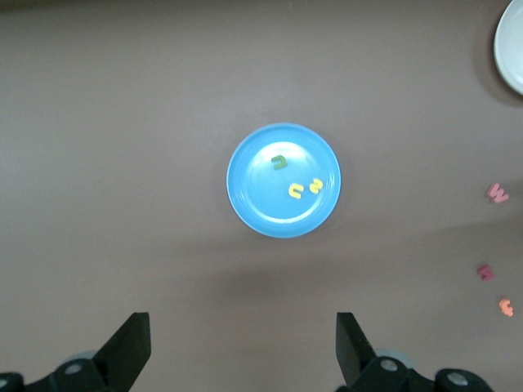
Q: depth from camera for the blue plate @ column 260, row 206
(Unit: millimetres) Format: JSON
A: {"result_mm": 568}
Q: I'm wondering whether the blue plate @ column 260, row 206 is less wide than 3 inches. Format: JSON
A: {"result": false}
